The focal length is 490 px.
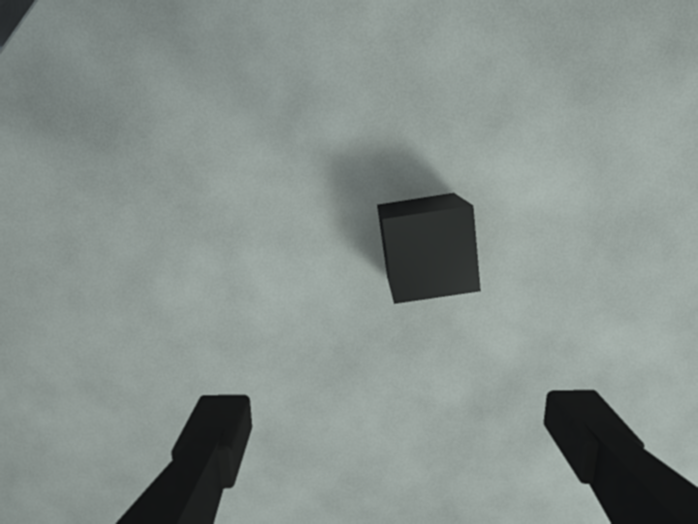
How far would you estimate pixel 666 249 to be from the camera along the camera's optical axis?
0.200 m

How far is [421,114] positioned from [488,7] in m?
0.043

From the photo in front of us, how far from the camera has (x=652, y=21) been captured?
17.6cm

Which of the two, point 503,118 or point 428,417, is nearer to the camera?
point 503,118

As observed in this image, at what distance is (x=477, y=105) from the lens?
0.602 feet

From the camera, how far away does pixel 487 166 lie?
19.0cm

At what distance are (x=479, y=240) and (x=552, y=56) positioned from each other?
7.2 centimetres

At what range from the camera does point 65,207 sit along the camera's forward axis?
0.193 m

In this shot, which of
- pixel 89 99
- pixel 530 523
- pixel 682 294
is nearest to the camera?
pixel 89 99

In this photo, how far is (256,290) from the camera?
8.01 inches

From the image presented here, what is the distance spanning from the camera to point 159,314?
20.6 centimetres

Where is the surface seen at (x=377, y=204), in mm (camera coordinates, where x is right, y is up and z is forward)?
(11, 23, 194)

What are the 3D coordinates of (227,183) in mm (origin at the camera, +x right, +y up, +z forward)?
(-48, 31, 191)

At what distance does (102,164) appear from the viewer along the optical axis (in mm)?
189

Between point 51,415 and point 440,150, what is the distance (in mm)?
205

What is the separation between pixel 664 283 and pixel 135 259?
0.720ft

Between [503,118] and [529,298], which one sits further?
[529,298]
